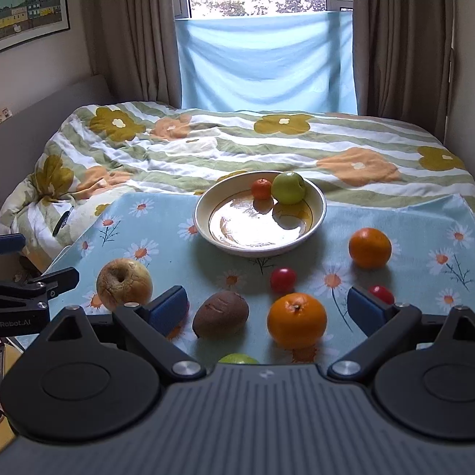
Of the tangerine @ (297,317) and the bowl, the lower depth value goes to the tangerine.
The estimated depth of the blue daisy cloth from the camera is 0.33 m.
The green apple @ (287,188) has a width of 0.05 m.
